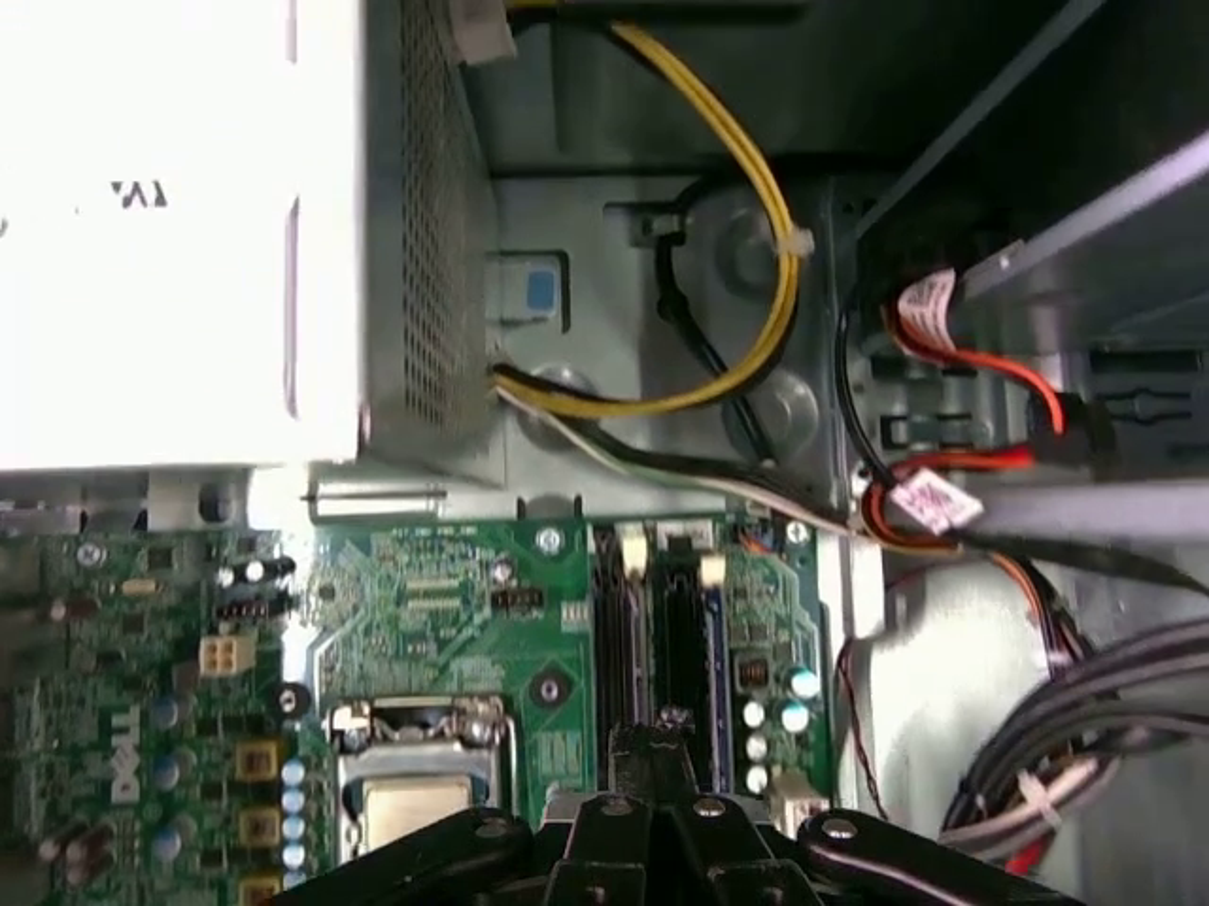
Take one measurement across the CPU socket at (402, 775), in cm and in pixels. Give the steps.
Real size: about 5.0 cm
Endpoints: (338, 782), (516, 764)
Size in the image = sqrt((516 - 338)^2 + (782 - 764)^2) = 179 px
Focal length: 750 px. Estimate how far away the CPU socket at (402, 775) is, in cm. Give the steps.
Depth = focal length * real size / size in the image = 750 * 5.0 / 179 = 20.9 cm
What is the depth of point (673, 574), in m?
0.211
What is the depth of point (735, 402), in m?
0.233
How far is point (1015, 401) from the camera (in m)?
0.231
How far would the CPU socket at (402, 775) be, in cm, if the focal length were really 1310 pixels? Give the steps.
Depth = focal length * real size / size in the image = 1310 * 5.0 / 179 = 36.6 cm
